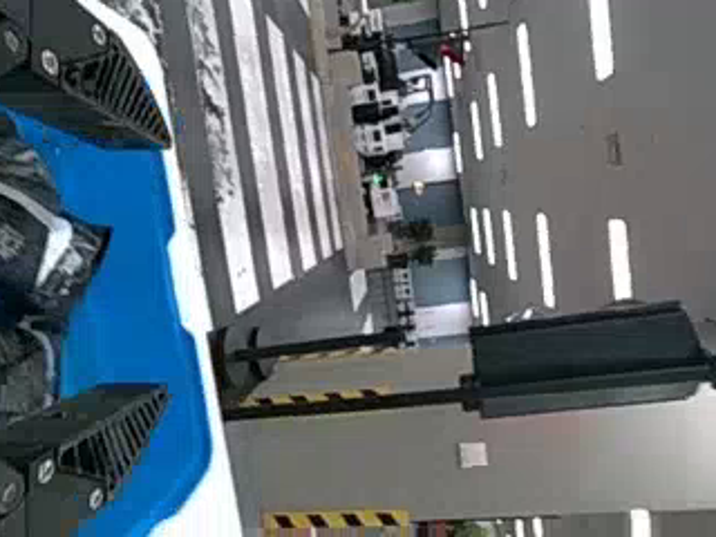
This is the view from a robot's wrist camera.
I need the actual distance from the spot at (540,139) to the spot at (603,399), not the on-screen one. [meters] approximately 5.32 m
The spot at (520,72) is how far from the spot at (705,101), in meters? approximately 4.35 m
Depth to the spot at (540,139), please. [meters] approximately 6.33 m
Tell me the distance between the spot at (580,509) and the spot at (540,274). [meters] approximately 4.81 m
